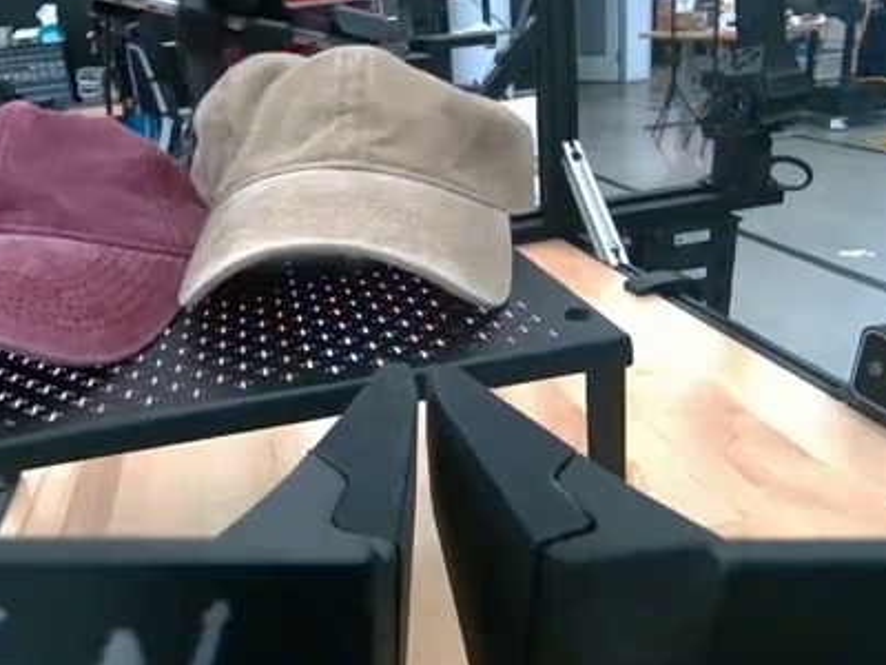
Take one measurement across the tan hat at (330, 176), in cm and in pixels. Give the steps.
Physical size: about 16.9 cm
Edges: (194, 175), (533, 178)
Size in the image = sqrt((533 - 194)^2 + (178 - 175)^2) = 339 px
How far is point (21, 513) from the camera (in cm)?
43.2
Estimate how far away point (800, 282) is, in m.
2.708
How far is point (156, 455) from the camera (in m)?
0.478
